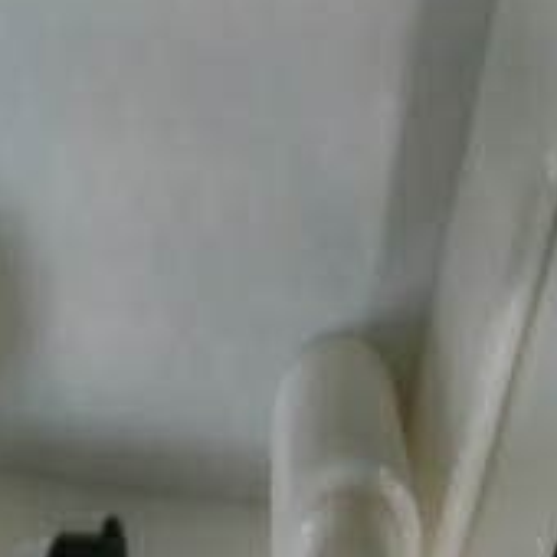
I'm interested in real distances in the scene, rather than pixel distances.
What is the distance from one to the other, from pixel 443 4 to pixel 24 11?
0.304 ft

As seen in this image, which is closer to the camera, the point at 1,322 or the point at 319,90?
the point at 319,90

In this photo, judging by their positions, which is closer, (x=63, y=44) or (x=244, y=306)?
(x=63, y=44)

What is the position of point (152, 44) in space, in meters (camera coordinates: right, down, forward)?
(-0.028, -0.030, 0.120)

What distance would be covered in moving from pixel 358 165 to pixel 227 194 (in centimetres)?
3.4

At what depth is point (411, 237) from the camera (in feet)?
0.444

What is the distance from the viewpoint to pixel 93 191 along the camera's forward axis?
0.433 feet

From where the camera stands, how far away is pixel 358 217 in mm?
135

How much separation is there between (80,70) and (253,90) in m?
0.040

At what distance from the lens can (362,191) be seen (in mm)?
132

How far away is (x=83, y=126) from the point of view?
0.417ft

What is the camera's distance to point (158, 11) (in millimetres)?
117

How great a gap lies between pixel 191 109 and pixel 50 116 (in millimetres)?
33

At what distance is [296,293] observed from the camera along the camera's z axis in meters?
0.142

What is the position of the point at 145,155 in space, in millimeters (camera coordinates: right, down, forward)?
(-32, -17, 129)

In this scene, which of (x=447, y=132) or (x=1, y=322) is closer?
(x=447, y=132)

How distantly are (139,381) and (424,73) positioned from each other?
0.304 ft

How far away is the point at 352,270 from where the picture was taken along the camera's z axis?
0.455 ft

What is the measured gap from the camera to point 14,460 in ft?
0.536

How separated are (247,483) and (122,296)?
0.053 m

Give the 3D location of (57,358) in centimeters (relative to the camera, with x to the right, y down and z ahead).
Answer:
(-6.2, 1.3, 15.0)
